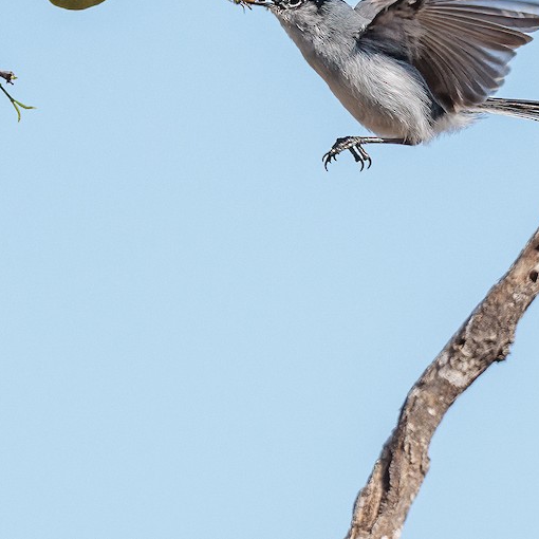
As far as I can tell, the bird seen at (417, 47) is 674 mm from the camera.
The Euclidean distance from the bird seen at (417, 47) to the point at (445, 95) measures 19 mm.
Along the camera's viewing axis, the point at (331, 31) is 688 mm out.
The range from the camera to the point at (457, 369) is 456 mm.
The estimated depth of the point at (445, 95) from the camera is 681 mm.
The 3D distance between the point at (331, 31) and the point at (457, 369) comes to 245 mm.
